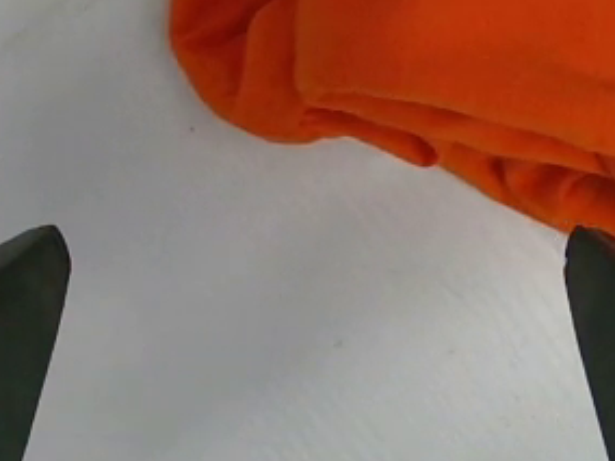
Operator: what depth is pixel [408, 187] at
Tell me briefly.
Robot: The range from the camera to pixel [408, 187] is 26.8 cm.
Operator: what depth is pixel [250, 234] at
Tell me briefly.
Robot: The range from the camera to pixel [250, 234] is 27.3 cm.
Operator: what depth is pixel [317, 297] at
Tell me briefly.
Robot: The range from the camera to pixel [317, 297] is 27.7 cm.
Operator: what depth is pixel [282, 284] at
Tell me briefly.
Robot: The range from the camera to pixel [282, 284] is 27.6 cm.
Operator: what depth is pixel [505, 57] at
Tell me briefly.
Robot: The range from the camera to pixel [505, 57] is 19.1 cm.
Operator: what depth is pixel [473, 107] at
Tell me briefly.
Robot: The range from the camera to pixel [473, 107] is 19.2 cm.
